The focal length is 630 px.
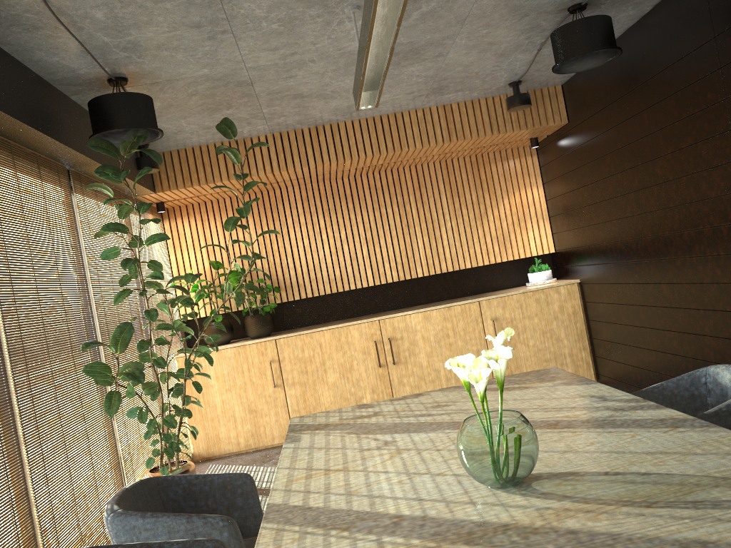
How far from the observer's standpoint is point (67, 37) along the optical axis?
379 centimetres

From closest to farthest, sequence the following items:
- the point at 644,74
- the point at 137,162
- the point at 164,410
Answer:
the point at 644,74
the point at 164,410
the point at 137,162

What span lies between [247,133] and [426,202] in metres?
2.56

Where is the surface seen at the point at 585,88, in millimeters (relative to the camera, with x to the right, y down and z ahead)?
(2280, -1926, 6555)

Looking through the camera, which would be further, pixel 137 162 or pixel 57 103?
pixel 137 162

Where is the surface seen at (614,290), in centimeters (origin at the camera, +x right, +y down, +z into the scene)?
(265, 18, 674)

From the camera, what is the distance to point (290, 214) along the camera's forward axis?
805 cm

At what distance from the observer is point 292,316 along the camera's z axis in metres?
8.23

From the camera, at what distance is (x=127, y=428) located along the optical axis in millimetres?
5418

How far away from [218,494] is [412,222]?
17.3 feet

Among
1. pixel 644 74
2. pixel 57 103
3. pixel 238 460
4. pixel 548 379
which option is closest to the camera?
pixel 548 379

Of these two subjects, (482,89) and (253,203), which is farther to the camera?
(253,203)

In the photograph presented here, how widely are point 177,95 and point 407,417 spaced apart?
3.27 metres

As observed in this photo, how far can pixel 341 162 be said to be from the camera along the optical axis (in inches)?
276

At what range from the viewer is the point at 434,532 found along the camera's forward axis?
199 centimetres

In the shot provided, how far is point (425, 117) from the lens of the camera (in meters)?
7.02

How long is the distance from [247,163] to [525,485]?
538 cm

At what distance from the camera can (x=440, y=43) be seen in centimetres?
508

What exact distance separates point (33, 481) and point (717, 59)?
526 centimetres

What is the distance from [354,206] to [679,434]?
617 centimetres

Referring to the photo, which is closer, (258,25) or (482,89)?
(258,25)

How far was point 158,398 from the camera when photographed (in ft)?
21.1

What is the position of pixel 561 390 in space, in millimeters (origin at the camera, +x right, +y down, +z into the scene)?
(1106, 659, 3572)
